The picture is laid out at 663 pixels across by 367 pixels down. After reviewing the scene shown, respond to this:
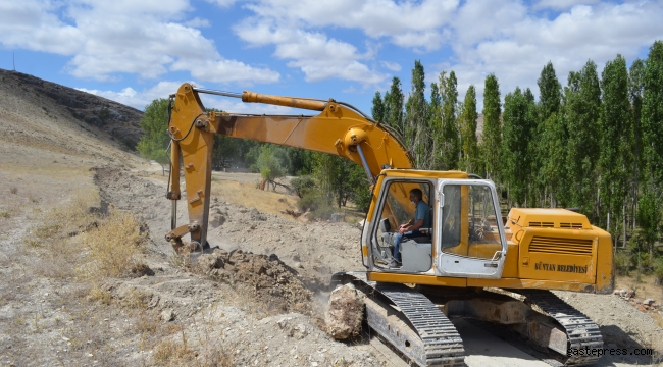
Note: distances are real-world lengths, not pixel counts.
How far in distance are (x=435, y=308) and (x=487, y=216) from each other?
1.41 metres

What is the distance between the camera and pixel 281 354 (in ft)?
20.4

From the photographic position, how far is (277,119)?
30.1 feet

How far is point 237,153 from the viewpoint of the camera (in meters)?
69.8

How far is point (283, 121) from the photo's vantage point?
9.16 m

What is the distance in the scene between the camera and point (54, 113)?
65.4 metres

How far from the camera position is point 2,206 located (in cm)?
1588

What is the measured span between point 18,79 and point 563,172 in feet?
244

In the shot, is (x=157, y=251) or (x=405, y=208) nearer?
(x=405, y=208)

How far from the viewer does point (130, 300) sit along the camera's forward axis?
802cm

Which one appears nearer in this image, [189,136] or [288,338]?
[288,338]

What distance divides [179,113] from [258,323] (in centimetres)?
448

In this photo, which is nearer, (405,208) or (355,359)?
(355,359)

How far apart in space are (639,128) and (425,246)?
23.5 m

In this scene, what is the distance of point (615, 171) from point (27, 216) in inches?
950

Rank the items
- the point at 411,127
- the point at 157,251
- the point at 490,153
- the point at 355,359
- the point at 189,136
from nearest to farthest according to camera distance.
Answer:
the point at 355,359 < the point at 189,136 < the point at 157,251 < the point at 411,127 < the point at 490,153

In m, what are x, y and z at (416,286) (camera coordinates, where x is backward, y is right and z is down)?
(-7.82, 1.24, 1.50)

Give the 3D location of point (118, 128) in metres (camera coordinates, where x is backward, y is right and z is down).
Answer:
(-78.75, -31.07, -7.97)

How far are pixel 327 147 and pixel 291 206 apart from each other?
24.6 m

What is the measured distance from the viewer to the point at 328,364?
19.5 feet

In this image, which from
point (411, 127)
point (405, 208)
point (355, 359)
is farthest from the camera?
point (411, 127)

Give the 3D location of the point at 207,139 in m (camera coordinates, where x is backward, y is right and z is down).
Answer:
(-9.68, -2.23, -0.80)

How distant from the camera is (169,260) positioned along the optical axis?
11.1 meters
